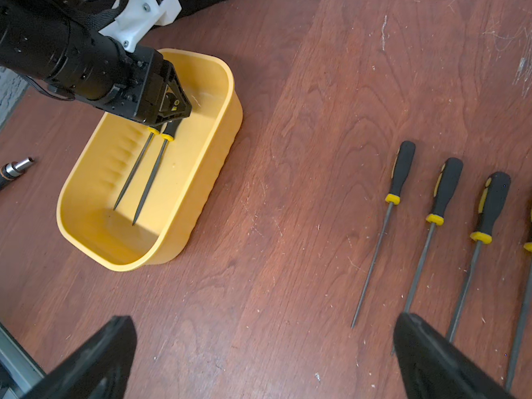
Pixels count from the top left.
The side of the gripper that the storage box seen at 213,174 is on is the left.
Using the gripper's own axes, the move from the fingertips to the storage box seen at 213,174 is 6.5 cm left, 5.4 cm down and 22.9 cm forward.
